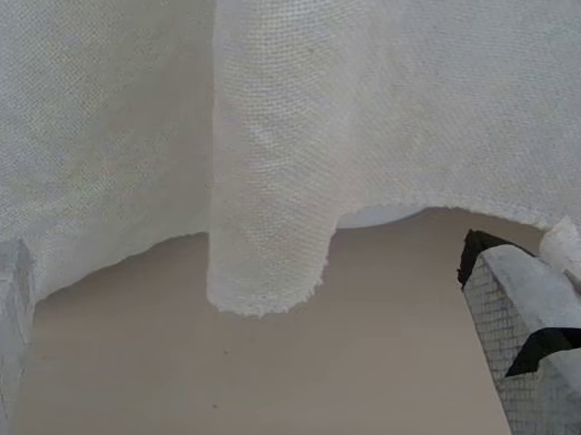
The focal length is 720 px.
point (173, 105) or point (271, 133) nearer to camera Point (271, 133).
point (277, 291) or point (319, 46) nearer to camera Point (319, 46).
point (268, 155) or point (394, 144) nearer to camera Point (268, 155).
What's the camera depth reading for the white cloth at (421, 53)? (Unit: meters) 0.130 m.
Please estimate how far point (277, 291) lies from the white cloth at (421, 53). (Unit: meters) 0.048 m.
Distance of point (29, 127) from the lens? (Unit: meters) 0.138 m.
